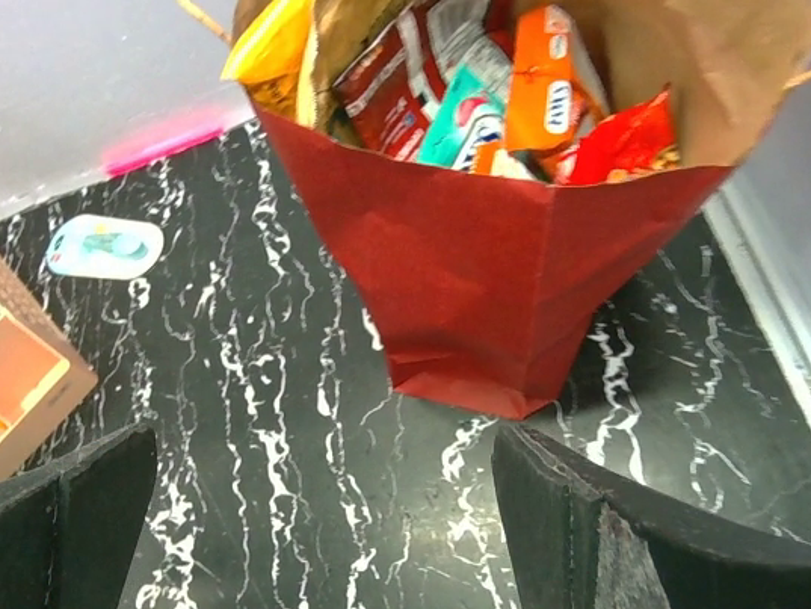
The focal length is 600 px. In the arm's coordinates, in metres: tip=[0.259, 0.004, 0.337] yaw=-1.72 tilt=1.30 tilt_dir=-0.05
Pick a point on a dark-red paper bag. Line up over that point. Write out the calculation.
Dark-red paper bag: at (479, 287)
Spot straight below the gripper: (490, 553)
Gap right in the image: about 0.028 m
Gap up in the image: about 0.125 m
Image right, in the arm's axes = (cos(yaw), sin(yaw)) = (cos(-1.72), sin(-1.72)) = (-0.149, -0.989)
Image up, in the arm's axes = (-sin(yaw), cos(yaw)) = (0.989, -0.149)
Move = gap right * image right + gap up * image up = 0.028 * (-0.149, -0.989) + 0.125 * (0.989, -0.149) = (0.119, -0.046) m
New position = tip + move = (0.259, 0.004) + (0.119, -0.046) = (0.378, -0.042) m
Distance to move = sqrt(0.119^2 + (-0.046)^2) = 0.128 m
Lined up already (within 0.02 m)? 0.128 >= 0.02, so no
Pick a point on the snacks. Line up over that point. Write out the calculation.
Snacks: at (544, 83)
Spot straight below the gripper: (490, 553)
Gap right in the image: about 0.083 m
Gap up in the image: about 0.284 m
Image right, in the arm's axes = (cos(yaw), sin(yaw)) = (cos(-1.72), sin(-1.72)) = (-0.149, -0.989)
Image up, in the arm's axes = (-sin(yaw), cos(yaw)) = (0.989, -0.149)
Move = gap right * image right + gap up * image up = 0.083 * (-0.149, -0.989) + 0.284 * (0.989, -0.149) = (0.269, -0.124) m
New position = tip + move = (0.259, 0.004) + (0.269, -0.124) = (0.528, -0.120) m
Distance to move = sqrt(0.269^2 + (-0.124)^2) = 0.296 m
Lined up already (within 0.02 m)? 0.296 >= 0.02, so no
